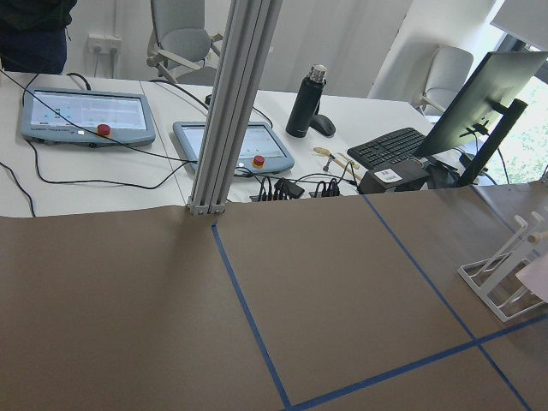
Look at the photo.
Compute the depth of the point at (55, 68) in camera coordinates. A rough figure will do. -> 129 cm
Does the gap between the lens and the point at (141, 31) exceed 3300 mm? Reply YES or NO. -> NO
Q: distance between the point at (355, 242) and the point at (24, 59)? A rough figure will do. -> 115 cm
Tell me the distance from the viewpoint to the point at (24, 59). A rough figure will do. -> 122 cm
